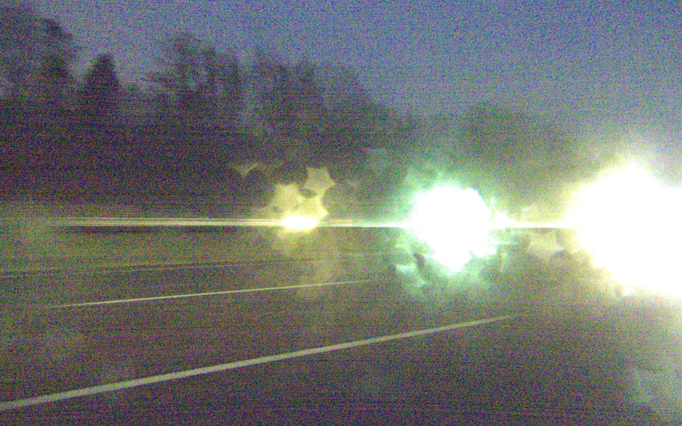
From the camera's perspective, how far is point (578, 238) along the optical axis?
22.9m

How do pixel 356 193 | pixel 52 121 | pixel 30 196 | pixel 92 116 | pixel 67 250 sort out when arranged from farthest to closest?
pixel 356 193 > pixel 92 116 > pixel 52 121 > pixel 30 196 > pixel 67 250

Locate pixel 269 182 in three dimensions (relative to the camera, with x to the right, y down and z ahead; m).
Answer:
(-8.20, -3.42, 44.51)

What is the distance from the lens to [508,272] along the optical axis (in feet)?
33.1

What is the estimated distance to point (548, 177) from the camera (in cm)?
5058

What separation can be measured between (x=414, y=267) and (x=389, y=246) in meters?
4.70

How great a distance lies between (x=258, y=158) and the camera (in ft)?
150

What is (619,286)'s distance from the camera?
328 inches

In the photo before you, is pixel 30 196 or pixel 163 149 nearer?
pixel 30 196

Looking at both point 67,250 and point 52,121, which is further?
point 52,121

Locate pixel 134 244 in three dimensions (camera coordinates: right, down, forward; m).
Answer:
(-6.05, 0.89, 11.31)

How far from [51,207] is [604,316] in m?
35.4

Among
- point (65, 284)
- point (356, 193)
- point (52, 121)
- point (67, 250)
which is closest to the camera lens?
point (65, 284)

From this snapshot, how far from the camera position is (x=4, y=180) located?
31.7 metres

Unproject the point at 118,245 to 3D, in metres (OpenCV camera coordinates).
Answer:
(-6.42, 0.91, 11.12)

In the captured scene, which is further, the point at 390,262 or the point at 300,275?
the point at 390,262

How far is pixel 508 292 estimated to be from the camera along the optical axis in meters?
7.46

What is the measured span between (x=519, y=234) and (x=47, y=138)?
1617 inches

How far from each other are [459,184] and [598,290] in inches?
2146

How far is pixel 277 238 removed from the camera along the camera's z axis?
44.2 ft

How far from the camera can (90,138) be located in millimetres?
37728

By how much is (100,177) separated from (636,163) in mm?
53854

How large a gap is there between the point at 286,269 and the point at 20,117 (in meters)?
39.0
